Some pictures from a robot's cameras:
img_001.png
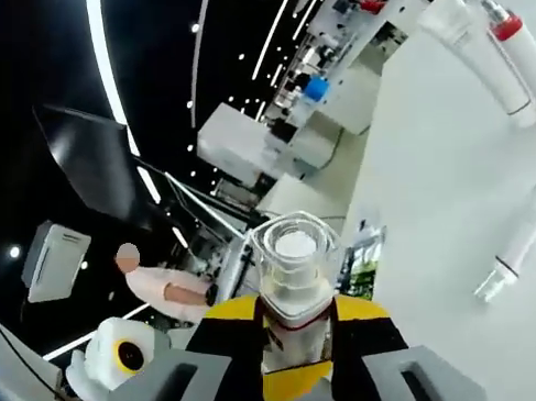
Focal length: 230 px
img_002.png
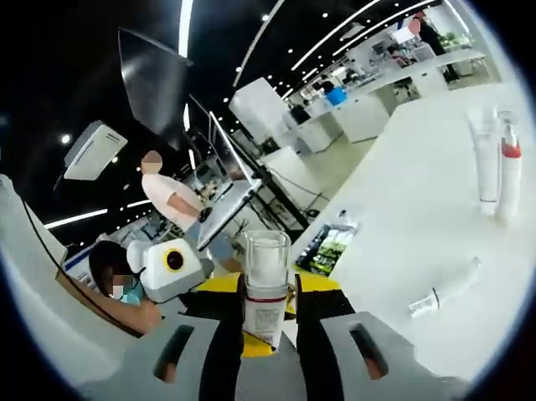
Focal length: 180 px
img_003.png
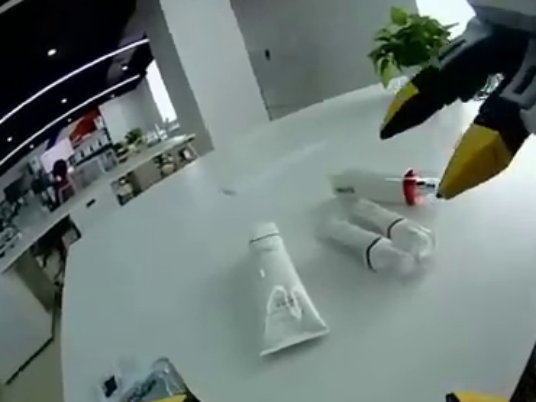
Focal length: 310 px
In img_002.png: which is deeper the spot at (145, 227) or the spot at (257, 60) The spot at (145, 227)
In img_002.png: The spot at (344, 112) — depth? About 2.43m
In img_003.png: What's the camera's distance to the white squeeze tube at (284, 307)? About 0.27m
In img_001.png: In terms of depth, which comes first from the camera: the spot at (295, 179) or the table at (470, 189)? The table at (470, 189)
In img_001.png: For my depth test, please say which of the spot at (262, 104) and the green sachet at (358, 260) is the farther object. The spot at (262, 104)
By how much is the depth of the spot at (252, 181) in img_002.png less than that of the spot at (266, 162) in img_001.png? 4.17m
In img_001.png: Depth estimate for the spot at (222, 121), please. About 4.73m
